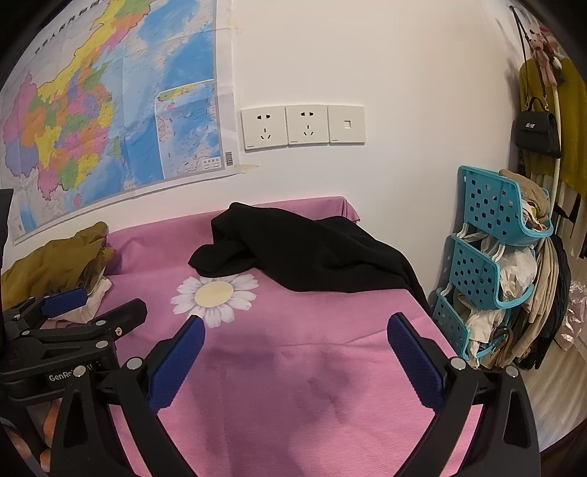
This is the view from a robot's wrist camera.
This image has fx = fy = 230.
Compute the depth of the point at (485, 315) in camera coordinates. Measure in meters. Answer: 0.513m
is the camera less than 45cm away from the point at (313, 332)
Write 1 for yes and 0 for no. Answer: 1
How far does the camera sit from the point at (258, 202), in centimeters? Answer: 48.1cm
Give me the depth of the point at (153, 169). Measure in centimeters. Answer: 39.3cm
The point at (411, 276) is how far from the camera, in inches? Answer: 11.7in
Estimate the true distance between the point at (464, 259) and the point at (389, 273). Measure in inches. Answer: 19.3in
